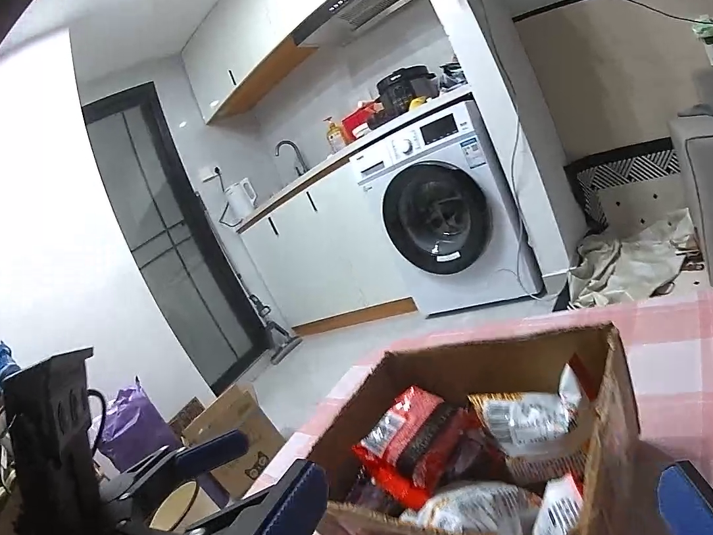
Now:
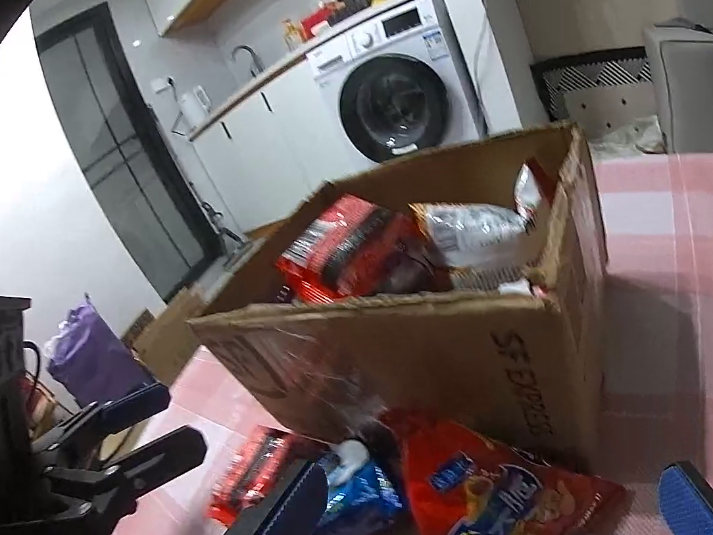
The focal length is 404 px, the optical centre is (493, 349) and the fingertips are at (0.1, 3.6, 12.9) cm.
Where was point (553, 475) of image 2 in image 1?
out of view
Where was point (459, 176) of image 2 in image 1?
[509, 363]
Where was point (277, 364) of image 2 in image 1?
out of view
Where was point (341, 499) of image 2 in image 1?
out of view
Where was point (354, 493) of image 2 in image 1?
out of view
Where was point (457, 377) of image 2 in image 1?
out of view
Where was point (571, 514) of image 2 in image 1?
out of view
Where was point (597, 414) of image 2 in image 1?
out of view
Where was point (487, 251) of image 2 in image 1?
[536, 446]
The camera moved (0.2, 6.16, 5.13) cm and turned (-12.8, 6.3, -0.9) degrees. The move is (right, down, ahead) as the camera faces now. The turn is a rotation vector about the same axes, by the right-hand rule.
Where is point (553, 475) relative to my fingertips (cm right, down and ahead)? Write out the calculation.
Match in image 1: out of view, so can't triangulate
Estimated depth ≈ 15.0 cm
Right of the camera ≈ 2.3 cm
Down from the camera ≈ 4.9 cm
From the fingertips = (right, down, depth) − fingertips = (2.3, 4.9, 15.0) − (0.1, 3.6, 12.9) = (2.2, 1.3, 2.1) cm
Would the fingertips close on that exact spot? no
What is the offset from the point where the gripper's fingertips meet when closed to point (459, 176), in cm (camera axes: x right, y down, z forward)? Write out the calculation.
Match in image 1: (509, 363)
Lens distortion: too large to triangulate
Estimated depth ≈ 26.4 cm
Right of the camera ≈ -2.4 cm
Down from the camera ≈ -12.1 cm
From the fingertips = (right, down, depth) − fingertips = (-2.4, -12.1, 26.4) − (0.1, 3.6, 12.9) = (-2.5, -15.7, 13.5) cm
Would the fingertips close on that exact spot? no
